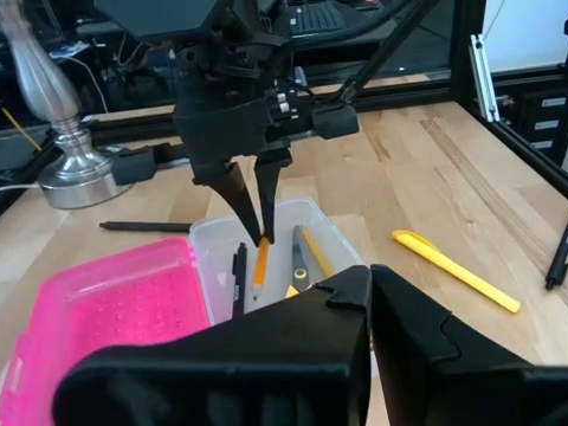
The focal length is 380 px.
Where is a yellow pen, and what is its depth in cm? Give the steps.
Position in the image: (411, 240)
Opposite edges: (395, 230), (519, 307)
Size in pixels = sqrt((519 - 395)^2 + (307 - 230)^2) = 146 px
Actual size: about 13.6 cm
Depth = focal length * actual size / size in pixels = 380 * 13.6 / 146 = 35.4 cm
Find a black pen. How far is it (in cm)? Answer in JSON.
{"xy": [559, 266], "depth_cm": 34.6}
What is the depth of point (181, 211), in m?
0.493
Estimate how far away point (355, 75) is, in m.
0.684
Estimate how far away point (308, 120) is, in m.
0.293
